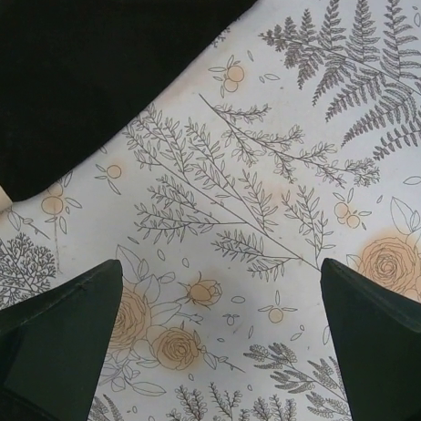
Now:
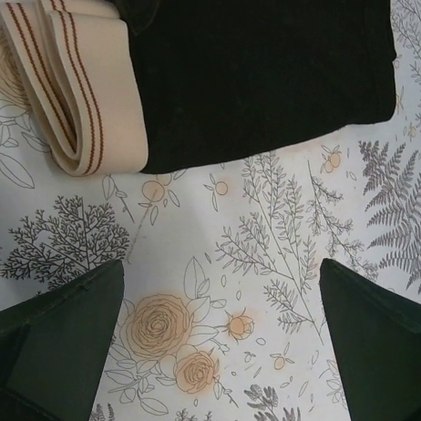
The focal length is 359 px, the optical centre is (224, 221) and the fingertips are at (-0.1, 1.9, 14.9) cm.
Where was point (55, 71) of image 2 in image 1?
out of view
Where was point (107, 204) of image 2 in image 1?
[21, 233]
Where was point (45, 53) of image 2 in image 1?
out of view
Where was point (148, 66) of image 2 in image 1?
out of view
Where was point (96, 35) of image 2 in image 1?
out of view
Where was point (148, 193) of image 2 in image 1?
[49, 209]
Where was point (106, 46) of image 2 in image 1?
out of view
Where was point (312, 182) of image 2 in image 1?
[216, 113]
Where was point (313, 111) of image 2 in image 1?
[156, 46]
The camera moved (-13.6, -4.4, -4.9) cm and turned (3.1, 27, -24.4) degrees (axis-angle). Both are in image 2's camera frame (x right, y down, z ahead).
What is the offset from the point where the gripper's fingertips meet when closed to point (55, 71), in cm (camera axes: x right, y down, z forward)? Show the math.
In image 1: out of view, so can't triangulate
Depth by eye ~ 14.6 cm
Right of the camera ~ -7.0 cm
Down from the camera ~ -6.2 cm
Offset = (right, down, depth) - fingertips = (-7.0, -6.2, 14.6) - (-0.1, 1.9, 14.9) = (-6.9, -8.1, -0.3) cm
Would closing now pinch that exact spot? no
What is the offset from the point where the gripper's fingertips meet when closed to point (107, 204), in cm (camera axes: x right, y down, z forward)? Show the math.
In image 1: (21, 233)
Lens distortion: small
With the camera's turn undone = (21, 233) rotated by (-3.1, -27, 24.4) degrees = (-289, 83)
Parallax in x = -289 - 107 = -396 px
Pixels from centre = -289 - 224 = -513 px
Depth = (focal length * move right - pixels from centre * move ahead) / parallax = (359 * (-13.6) - (-513) * (-4.9)) / (-396) = (-4882.4 - 2513.7) / (-396) = -7396.1 / (-396) = 18.7 cm
Right of the camera = (x - centre x) * depth / focal length = (107 - 224) * 18.7 / 359 = -6.1 cm
Down from the camera = (y - centre y) * depth / focal length = (204 - 221) * 18.7 / 359 = -0.9 cm
Offset = (right, down, depth) - fingertips = (-6.1, -0.9, 18.7) - (-0.1, 1.9, 14.9) = (-6.0, -2.8, 3.8) cm
Would closing now pinch that exact spot? no
